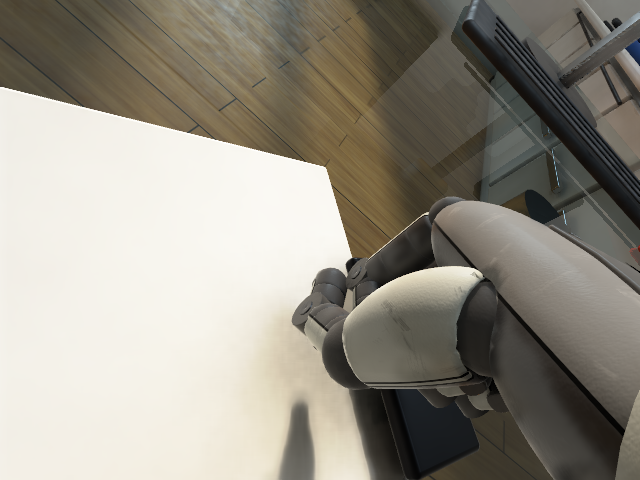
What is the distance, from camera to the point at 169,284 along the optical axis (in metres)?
0.132

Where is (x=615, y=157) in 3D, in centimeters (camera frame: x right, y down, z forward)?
(63.2, -17.7, 81.8)

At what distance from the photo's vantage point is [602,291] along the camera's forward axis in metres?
0.059

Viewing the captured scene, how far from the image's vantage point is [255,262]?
0.158 m

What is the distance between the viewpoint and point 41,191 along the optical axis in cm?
12.2

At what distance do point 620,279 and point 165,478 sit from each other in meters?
0.118

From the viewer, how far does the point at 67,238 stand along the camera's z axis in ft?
0.393

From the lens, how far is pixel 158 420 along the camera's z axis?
111 mm

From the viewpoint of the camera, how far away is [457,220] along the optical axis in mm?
97

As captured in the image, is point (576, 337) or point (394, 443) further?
point (394, 443)

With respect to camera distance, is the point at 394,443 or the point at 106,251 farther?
the point at 394,443

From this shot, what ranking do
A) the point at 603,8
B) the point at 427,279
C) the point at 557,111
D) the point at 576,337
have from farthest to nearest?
1. the point at 603,8
2. the point at 557,111
3. the point at 427,279
4. the point at 576,337

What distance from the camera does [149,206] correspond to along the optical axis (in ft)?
0.464

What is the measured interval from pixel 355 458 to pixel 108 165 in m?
0.142

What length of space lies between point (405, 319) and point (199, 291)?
0.085 metres

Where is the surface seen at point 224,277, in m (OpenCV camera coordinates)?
(-0.036, 0.014, 0.146)

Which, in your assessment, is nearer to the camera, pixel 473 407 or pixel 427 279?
pixel 427 279

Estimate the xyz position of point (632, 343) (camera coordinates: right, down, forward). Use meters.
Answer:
(0.041, 0.014, 0.050)

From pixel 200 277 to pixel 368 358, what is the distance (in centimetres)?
7.7

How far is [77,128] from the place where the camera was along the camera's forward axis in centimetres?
13.9

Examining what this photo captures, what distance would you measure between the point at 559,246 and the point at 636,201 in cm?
83.9

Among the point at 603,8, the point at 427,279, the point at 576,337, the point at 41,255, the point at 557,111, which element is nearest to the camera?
the point at 576,337

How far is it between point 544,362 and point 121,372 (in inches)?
4.27
